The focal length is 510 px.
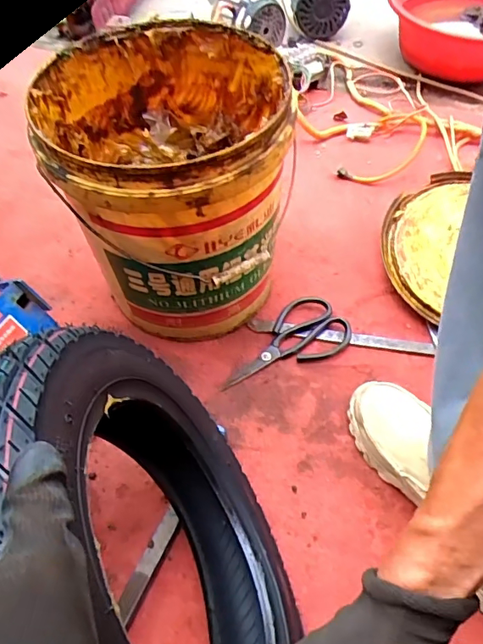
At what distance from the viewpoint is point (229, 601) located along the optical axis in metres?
0.541

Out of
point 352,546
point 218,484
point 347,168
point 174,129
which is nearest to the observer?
point 218,484

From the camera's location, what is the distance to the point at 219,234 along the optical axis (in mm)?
576

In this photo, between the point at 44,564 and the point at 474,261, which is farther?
the point at 474,261

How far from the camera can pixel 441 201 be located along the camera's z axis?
0.816 metres

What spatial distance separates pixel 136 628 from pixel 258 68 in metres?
0.666

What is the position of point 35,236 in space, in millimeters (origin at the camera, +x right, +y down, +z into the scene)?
(-368, -152, 914)

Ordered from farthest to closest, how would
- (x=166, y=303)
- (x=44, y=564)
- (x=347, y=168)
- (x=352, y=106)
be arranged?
1. (x=352, y=106)
2. (x=347, y=168)
3. (x=166, y=303)
4. (x=44, y=564)

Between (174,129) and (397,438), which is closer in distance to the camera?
(397,438)

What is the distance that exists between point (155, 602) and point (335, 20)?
1.367 meters

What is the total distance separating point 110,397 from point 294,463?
12.87 inches

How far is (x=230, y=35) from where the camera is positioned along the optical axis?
64.0 cm

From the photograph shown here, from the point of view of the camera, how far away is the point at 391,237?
804 millimetres

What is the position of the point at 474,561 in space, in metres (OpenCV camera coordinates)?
(0.130, 0.134, 0.286)

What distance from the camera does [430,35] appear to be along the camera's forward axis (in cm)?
113.5

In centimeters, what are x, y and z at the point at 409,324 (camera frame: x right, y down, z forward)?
(24.8, 0.4, 75.4)

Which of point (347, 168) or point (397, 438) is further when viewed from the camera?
point (347, 168)

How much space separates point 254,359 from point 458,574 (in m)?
0.459

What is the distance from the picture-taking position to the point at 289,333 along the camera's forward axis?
74.7 cm

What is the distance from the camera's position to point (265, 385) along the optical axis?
0.703 m

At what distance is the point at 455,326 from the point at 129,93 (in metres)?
0.542

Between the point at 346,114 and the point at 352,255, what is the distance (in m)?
0.401

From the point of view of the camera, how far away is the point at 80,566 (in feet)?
0.665
